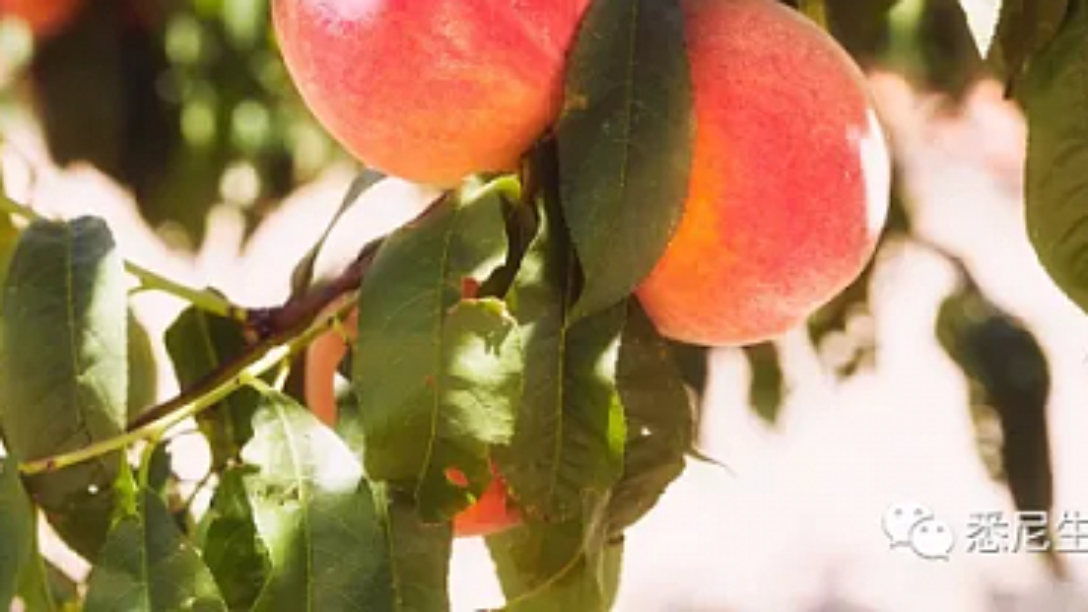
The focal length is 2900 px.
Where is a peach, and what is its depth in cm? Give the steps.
Position in the image: (767, 175)
Opposite edges: (746, 344), (787, 7)
Span in pixels = √((787 − 746)² + (344 − 7)²) = 339 px
Real span ≈ 6.8 cm
Distance = focal length × real span ÷ span in pixels = 2900 × 6.8 ÷ 339 = 58.2 cm
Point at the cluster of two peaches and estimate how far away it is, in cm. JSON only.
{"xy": [486, 78], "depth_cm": 57.1}
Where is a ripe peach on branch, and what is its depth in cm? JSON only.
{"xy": [433, 10], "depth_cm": 57.7}
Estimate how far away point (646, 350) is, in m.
0.597
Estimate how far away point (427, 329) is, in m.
0.553
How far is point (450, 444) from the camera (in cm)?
55.1
